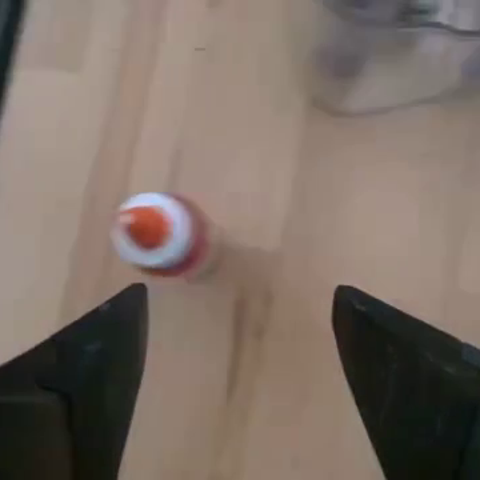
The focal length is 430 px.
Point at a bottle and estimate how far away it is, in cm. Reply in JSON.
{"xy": [162, 232], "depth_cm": 15.5}
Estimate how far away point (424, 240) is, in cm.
22.7
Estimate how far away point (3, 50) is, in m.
0.28
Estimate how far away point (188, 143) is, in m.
0.25
